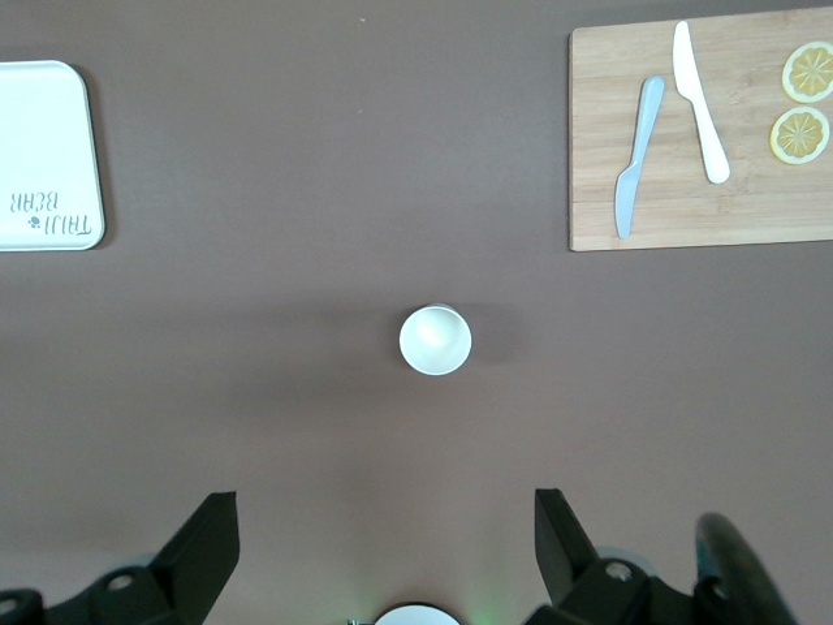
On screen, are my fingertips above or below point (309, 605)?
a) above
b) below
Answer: a
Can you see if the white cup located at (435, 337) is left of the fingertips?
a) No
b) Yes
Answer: a
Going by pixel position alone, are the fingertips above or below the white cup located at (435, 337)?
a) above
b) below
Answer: b
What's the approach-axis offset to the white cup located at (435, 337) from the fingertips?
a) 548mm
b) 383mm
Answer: b
